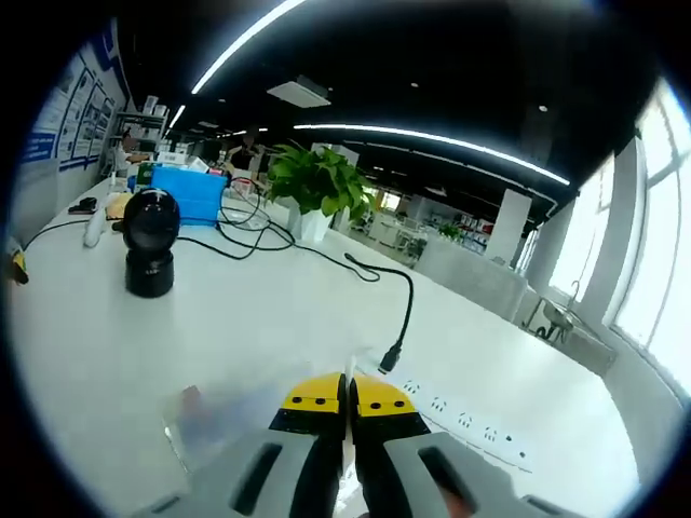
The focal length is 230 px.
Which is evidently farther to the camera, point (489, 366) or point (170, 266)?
point (489, 366)

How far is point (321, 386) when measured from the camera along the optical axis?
0.089 m

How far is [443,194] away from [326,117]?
3103 mm

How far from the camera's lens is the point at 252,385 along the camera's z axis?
17.5 centimetres

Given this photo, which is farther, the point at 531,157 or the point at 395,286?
the point at 531,157

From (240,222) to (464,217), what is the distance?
5026mm

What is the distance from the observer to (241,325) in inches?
9.86

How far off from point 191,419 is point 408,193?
535.2 centimetres

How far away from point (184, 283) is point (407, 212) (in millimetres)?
5005

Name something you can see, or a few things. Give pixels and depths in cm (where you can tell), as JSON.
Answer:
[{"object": "black cable", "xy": [407, 312]}, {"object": "black scanner", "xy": [149, 243]}, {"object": "white power strip", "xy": [464, 419], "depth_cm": 21.0}, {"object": "potted plant", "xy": [315, 186], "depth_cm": 61.7}, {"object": "blue box", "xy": [186, 183], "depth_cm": 42.5}, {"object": "thin packet", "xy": [216, 416], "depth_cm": 12.4}]

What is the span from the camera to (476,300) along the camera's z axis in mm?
771

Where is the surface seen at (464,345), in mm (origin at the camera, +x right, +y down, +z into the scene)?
(207, 155, 396)

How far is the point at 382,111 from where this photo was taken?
127.82 inches

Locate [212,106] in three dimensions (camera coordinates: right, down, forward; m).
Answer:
(-3.813, -4.175, 3.921)

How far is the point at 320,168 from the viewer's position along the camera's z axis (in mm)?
594

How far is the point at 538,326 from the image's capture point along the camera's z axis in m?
1.669

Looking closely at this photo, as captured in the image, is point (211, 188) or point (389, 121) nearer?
point (211, 188)

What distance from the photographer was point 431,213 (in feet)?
16.268
